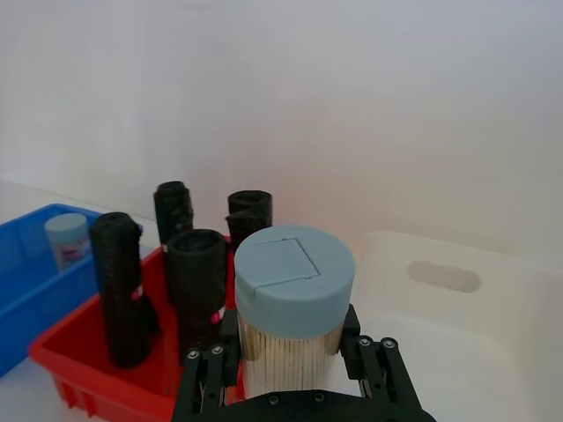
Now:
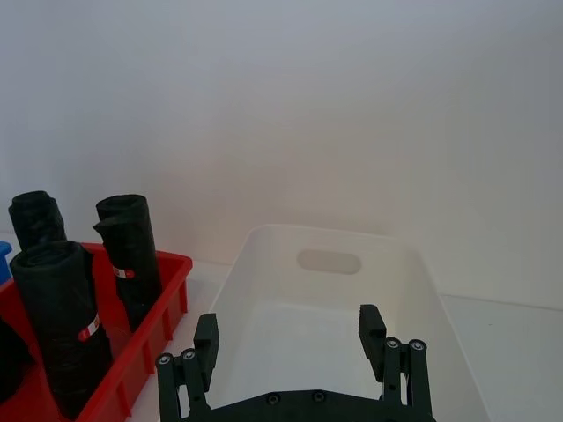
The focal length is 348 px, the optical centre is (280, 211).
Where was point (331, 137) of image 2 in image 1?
[458, 147]
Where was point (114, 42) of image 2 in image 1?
[249, 47]
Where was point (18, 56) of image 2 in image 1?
[164, 60]
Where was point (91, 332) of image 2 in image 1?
[220, 316]
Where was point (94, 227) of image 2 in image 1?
[226, 219]
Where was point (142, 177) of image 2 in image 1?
[256, 174]
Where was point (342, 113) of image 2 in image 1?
[475, 122]
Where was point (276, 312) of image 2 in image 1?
[380, 321]
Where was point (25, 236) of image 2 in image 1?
[164, 221]
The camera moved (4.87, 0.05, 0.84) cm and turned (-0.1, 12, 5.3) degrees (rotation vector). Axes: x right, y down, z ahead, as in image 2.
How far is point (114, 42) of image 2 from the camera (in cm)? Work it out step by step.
Same point in image 1: (249, 47)
Lens distortion: small
Corrected for the turn = (249, 47) rotated by (0.1, -12, -5.3) degrees = (157, 46)
Parallax in x = 157 − 114 = 43 px
Pixels from centre = 157 − 280 = -123 px
Depth = (focal length × move right − pixels from centre × move ahead) / parallax = (348 × 4.87 − (-123) × 0.84) / 43 = (1694.76 − (-103.32)) / 43 = 1798.08 / 43 = 41.8 cm
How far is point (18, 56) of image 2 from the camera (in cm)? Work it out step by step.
Same point in image 1: (164, 60)
Lens distortion: small
Corrected for the turn = (164, 60) rotated by (0.1, -12, -5.3) degrees = (60, 60)
Parallax in x = 60 − 18 = 42 px
Pixels from centre = 60 − 280 = -220 px
Depth = (focal length × move right − pixels from centre × move ahead) / parallax = (348 × 4.87 − (-220) × 0.84) / 42 = (1694.76 − (-184.8)) / 42 = 1879.56 / 42 = 44.8 cm
